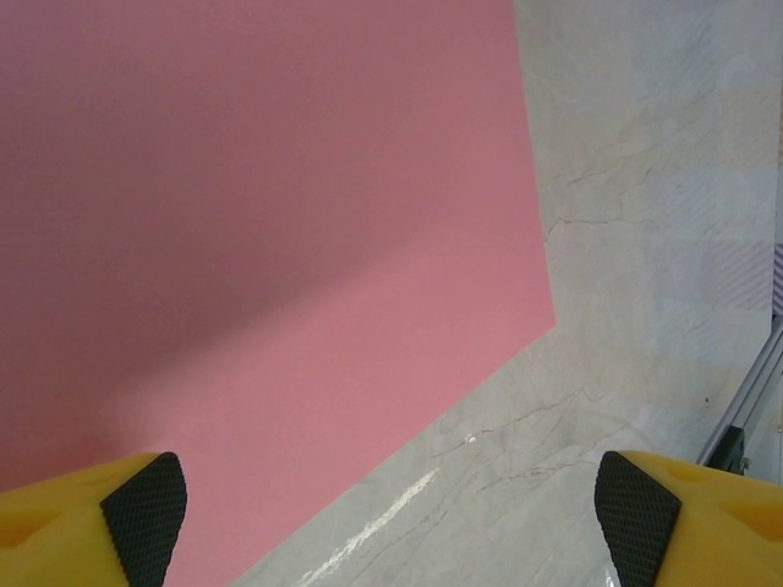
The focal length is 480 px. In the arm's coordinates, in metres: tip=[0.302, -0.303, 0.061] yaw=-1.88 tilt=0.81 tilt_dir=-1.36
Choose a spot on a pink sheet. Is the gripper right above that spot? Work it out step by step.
Pink sheet: pixel (273, 250)
Spot straight below the gripper: (279, 423)
Error right in the picture ~ -0.002 m
Error up in the picture ~ 0.045 m
Picture right, in the arm's axes = (cos(yaw), sin(yaw)) = (cos(-1.88), sin(-1.88)) = (-0.304, -0.953)
Picture up, in the arm's axes = (-sin(yaw), cos(yaw)) = (0.953, -0.304)
Move = error right * picture right + error up * picture up = -0.002 * (-0.304, -0.953) + 0.045 * (0.953, -0.304) = (0.043, -0.012) m
New position = tip + move = (0.302, -0.303) + (0.043, -0.012) = (0.345, -0.315) m
Length of the move = sqrt(0.043**2 + (-0.012)**2) = 0.045 m
Lined up (within 0.02 m)? 0.045 >= 0.02, so no
